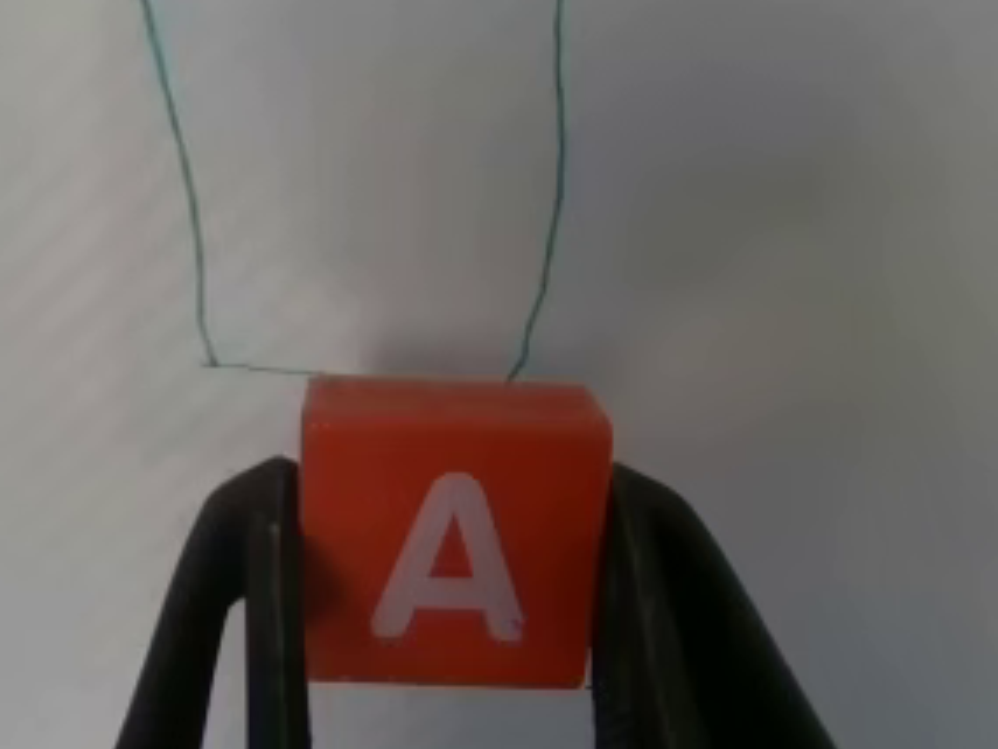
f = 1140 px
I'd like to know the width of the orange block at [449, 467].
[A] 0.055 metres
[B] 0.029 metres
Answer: B
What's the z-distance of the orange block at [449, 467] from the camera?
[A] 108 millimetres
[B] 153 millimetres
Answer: A
